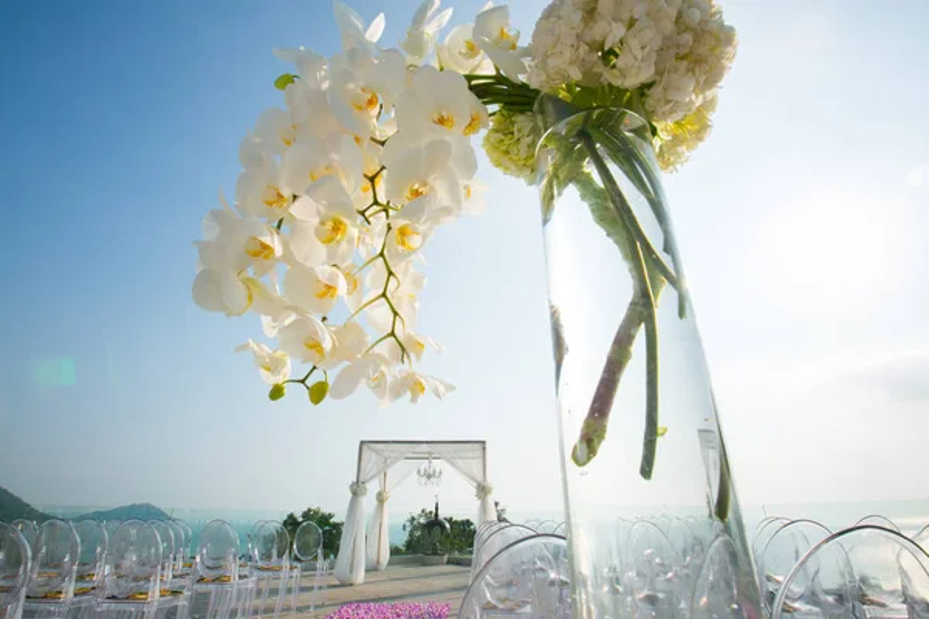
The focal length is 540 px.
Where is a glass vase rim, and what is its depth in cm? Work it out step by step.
Pixel: (575, 112)
Opposite edges: (533, 115), (649, 123)
Apparent span = sqrt((649 - 533)^2 + (123 - 115)^2) = 116 px
Actual span ≈ 12.0 cm
Depth = focal length * actual span / apparent span = 540 * 12.0 / 116 = 55.9 cm
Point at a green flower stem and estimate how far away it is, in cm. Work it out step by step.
Pixel: (643, 310)
Opposite edges: (584, 130), (649, 477)
Apparent span = sqrt((649 - 584)^2 + (477 - 130)^2) = 353 px
Actual span ≈ 33.2 cm
Depth = focal length * actual span / apparent span = 540 * 33.2 / 353 = 50.8 cm
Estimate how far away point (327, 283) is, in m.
0.44
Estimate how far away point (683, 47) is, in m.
0.54
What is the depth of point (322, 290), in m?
0.44
